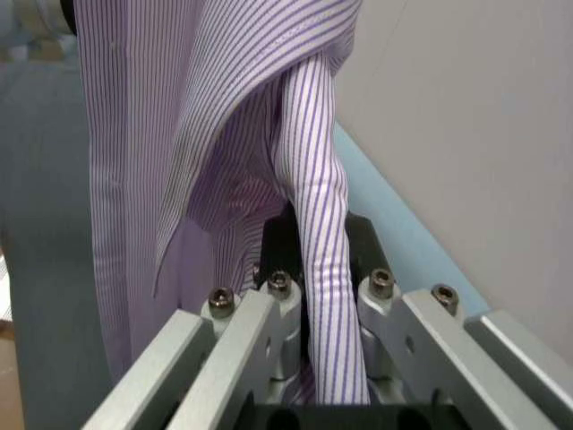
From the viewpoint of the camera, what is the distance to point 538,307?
0.562m

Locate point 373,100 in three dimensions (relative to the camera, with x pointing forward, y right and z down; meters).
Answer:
(0.765, 0.238, -0.226)

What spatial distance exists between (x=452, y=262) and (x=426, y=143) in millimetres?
215

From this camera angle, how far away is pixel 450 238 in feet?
2.182

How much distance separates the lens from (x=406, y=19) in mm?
670

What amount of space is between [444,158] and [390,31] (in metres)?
0.263

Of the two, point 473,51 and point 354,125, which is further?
point 354,125

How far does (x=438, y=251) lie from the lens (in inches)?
26.63

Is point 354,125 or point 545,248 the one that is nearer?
point 545,248

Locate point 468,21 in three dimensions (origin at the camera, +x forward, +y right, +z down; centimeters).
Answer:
(58.2, 37.4, -29.4)

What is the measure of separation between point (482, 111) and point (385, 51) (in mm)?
250

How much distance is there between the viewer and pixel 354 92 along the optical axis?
2.645 feet

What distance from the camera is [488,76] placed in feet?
1.884

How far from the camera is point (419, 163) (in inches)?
27.47

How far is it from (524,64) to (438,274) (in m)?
0.342

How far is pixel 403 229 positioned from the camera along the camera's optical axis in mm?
693

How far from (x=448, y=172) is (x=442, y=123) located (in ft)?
0.274

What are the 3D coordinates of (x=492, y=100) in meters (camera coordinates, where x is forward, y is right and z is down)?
(0.574, 0.416, -0.171)

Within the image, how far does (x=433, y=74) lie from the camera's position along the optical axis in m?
0.648

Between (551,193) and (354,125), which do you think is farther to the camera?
(354,125)

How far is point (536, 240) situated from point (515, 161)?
4.72 inches
